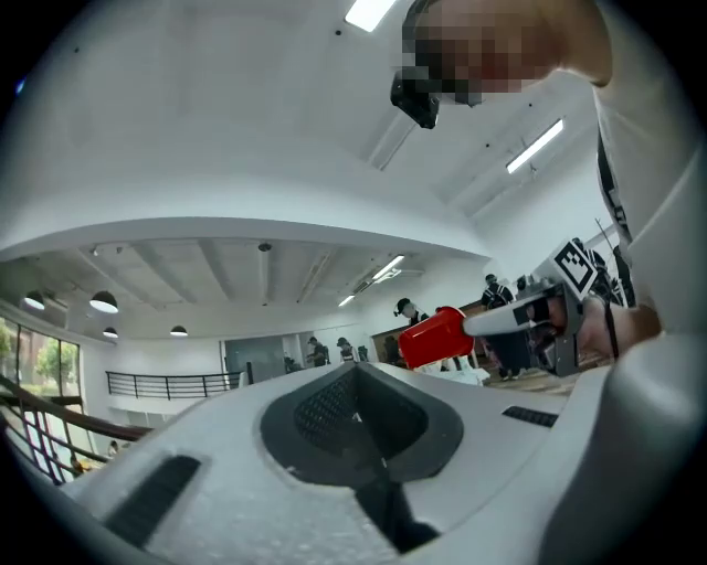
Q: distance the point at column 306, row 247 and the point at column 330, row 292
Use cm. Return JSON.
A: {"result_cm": 313.2}
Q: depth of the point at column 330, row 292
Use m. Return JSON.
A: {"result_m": 6.671}
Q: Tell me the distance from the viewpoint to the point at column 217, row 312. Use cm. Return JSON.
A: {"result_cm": 505.1}
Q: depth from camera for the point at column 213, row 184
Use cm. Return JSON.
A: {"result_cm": 93.3}
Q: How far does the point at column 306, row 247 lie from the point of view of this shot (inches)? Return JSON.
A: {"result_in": 150.3}
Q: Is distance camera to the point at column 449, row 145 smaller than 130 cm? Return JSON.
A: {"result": false}
